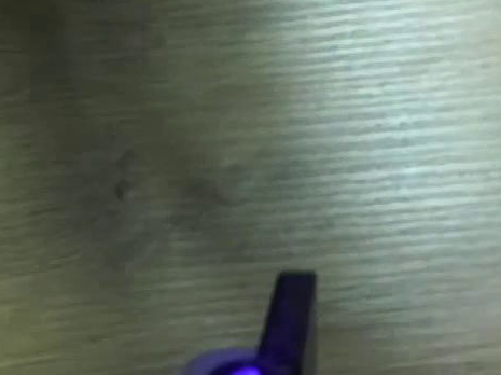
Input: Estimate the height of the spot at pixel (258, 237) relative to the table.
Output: 0 mm
